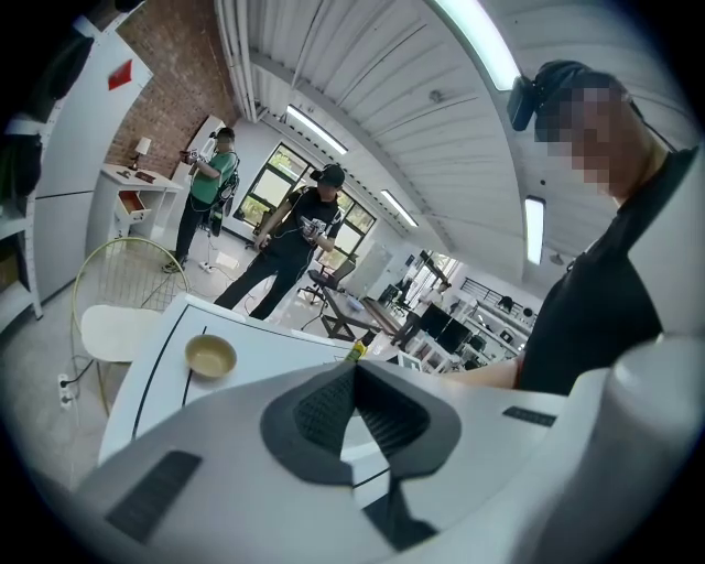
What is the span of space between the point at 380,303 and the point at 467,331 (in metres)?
3.143

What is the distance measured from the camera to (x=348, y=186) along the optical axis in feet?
12.943

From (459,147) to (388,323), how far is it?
3880mm

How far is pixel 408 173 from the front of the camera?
7.951ft

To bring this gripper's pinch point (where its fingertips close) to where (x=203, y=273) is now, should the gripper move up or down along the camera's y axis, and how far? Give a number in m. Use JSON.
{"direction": "up", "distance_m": 0.137}

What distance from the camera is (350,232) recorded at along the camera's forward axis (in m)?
4.471

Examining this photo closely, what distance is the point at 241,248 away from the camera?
3.015 metres

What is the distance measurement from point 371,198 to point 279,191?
2378 mm

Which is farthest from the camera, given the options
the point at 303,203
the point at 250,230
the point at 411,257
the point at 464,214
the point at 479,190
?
the point at 411,257

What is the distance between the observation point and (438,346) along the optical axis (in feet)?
7.380

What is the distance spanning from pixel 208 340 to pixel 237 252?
3.107 metres

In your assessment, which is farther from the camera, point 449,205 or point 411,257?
point 411,257

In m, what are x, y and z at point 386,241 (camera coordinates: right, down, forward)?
(0.935, -1.123, 4.666)

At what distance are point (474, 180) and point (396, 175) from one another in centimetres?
125.2

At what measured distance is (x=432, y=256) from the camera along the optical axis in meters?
4.434

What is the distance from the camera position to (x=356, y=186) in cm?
394.5

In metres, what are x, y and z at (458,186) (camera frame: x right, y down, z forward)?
(1.493, -1.338, 1.948)

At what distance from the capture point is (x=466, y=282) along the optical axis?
469.9 centimetres

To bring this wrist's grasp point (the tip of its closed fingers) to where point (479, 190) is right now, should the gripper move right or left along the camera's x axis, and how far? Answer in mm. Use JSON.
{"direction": "right", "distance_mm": 1652}

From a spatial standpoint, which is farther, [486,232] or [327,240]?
[486,232]

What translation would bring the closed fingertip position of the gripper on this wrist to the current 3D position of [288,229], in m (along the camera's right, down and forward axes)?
(-0.497, -0.436, 1.057)

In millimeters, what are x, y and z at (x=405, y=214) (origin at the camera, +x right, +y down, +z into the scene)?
(1064, -1354, 3168)

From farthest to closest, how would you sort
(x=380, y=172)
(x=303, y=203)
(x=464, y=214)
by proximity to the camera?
(x=380, y=172) → (x=464, y=214) → (x=303, y=203)

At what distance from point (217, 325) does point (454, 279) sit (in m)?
5.498

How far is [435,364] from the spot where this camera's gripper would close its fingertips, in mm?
3134

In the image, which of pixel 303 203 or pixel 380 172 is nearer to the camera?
pixel 303 203

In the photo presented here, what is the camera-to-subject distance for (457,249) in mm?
3813
